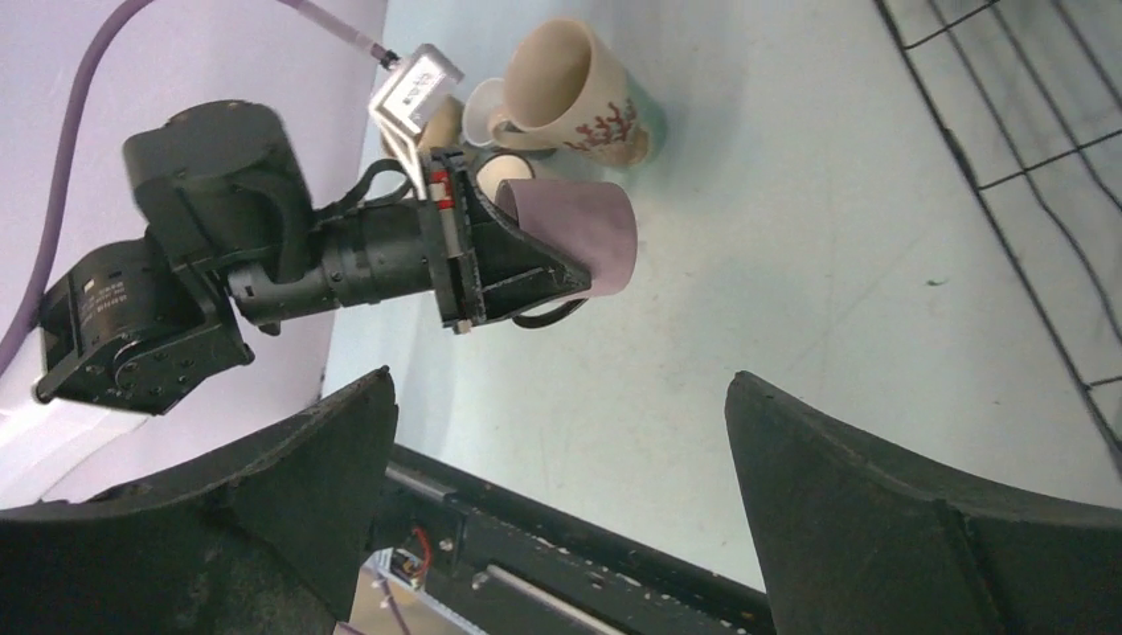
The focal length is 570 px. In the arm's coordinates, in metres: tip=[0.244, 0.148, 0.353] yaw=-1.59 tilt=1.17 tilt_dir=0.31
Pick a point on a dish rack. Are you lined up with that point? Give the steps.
Dish rack: pixel (1015, 62)
Where the gripper would land if it went straight down: (843, 401)
Error right in the image ≈ 0.124 m
Error up in the image ≈ 0.222 m
Image right, in the arm's axes = (cos(yaw), sin(yaw)) = (cos(-1.59), sin(-1.59)) = (-0.019, -1.000)
Image up, in the arm's axes = (-sin(yaw), cos(yaw)) = (1.000, -0.019)
Move = error right · image right + error up · image up = 0.124 · (-0.019, -1.000) + 0.222 · (1.000, -0.019) = (0.220, -0.128) m
Goal = tip + move = (0.244, 0.148) + (0.220, -0.128) = (0.464, 0.020) m
Distance to move = √(0.220² + (-0.128)²) = 0.255 m
Lined up (within 0.02 m)? 0.255 ≥ 0.02, so no
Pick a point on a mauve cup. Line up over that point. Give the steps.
Mauve cup: pixel (574, 214)
Where the gripper would land if it went straight down: (843, 401)
Error right in the image ≈ -0.120 m
Error up in the image ≈ 0.121 m
Image right, in the arm's axes = (cos(yaw), sin(yaw)) = (cos(-1.59), sin(-1.59)) = (-0.019, -1.000)
Image up, in the arm's axes = (-sin(yaw), cos(yaw)) = (1.000, -0.019)
Move = error right · image right + error up · image up = -0.120 · (-0.019, -1.000) + 0.121 · (1.000, -0.019) = (0.123, 0.118) m
Goal = tip + move = (0.244, 0.148) + (0.123, 0.118) = (0.367, 0.266) m
Distance to move = √(0.123² + 0.118²) = 0.170 m
Lined up already (within 0.02 m)? 0.170 ≥ 0.02, so no
